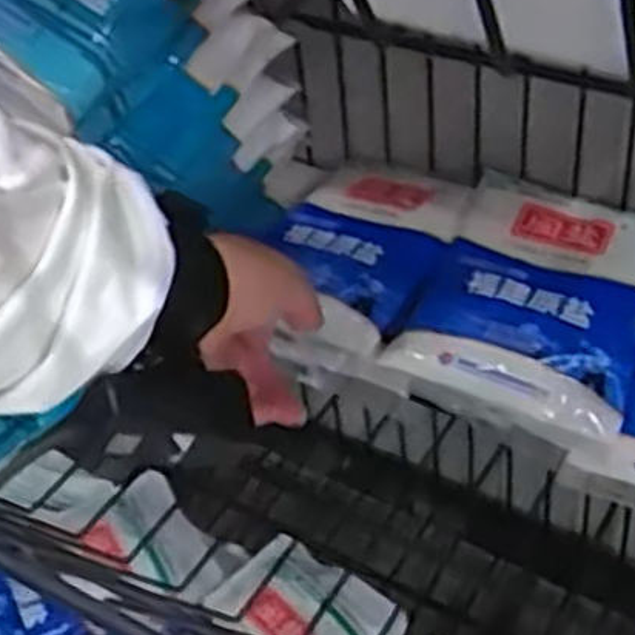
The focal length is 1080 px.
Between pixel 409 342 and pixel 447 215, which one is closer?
pixel 409 342

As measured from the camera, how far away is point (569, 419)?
0.51 m

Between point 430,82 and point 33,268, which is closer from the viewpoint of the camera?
point 33,268

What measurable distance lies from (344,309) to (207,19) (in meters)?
0.16

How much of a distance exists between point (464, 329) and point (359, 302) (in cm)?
5.9

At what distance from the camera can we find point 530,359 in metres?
0.53

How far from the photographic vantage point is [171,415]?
0.39 metres

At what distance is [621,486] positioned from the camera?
19.55 inches

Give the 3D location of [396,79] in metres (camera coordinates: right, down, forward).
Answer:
(0.047, -0.141, 0.636)

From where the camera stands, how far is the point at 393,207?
2.029 feet

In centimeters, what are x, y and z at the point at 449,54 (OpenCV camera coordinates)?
(7.4, -14.7, 59.7)

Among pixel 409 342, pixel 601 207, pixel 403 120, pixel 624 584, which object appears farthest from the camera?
pixel 624 584

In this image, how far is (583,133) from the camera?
0.59 meters

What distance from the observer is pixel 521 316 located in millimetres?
539

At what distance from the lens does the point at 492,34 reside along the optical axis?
0.23m

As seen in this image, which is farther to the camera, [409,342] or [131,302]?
[409,342]

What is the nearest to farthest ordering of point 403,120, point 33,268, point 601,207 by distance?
point 33,268, point 601,207, point 403,120

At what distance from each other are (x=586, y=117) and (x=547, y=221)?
0.06 metres

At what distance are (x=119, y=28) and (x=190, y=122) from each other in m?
0.06

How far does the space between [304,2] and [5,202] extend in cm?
34.6

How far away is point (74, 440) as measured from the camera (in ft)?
1.25

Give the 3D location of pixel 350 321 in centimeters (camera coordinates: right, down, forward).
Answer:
(1.7, 0.2, 55.6)

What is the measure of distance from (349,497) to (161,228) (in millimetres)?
541
